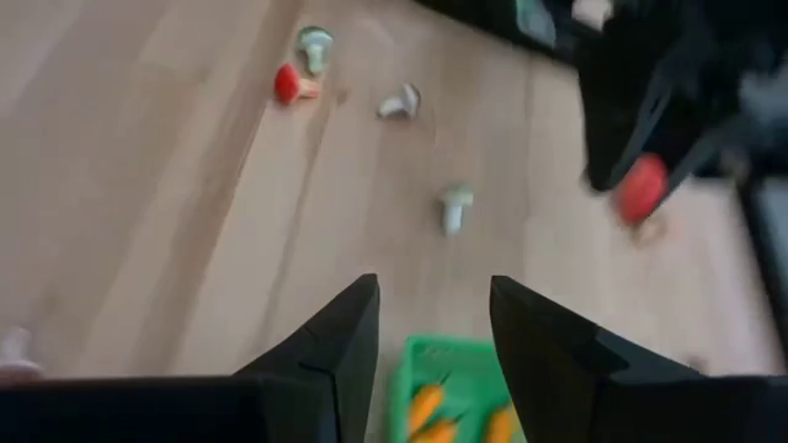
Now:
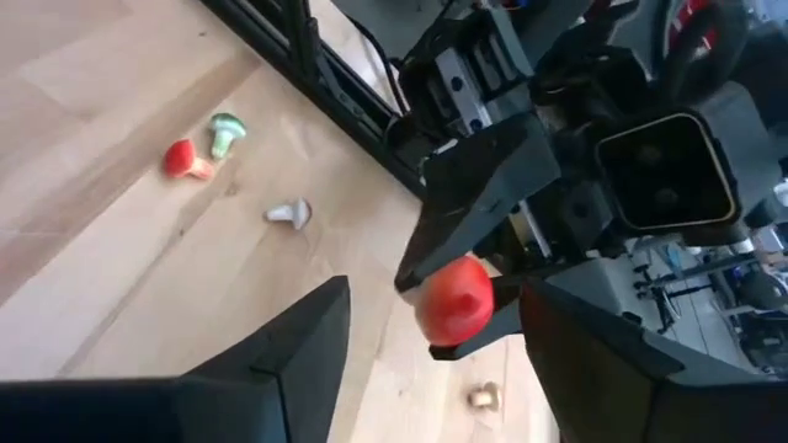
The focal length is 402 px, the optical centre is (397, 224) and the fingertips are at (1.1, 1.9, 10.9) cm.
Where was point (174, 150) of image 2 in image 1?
[280, 79]
